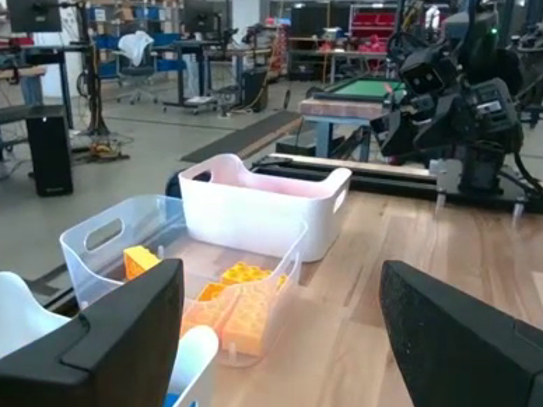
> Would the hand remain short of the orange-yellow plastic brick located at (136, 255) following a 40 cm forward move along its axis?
no
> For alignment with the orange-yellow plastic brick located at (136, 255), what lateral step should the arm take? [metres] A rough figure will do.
left 0.12 m
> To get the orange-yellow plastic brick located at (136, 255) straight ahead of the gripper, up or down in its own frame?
down
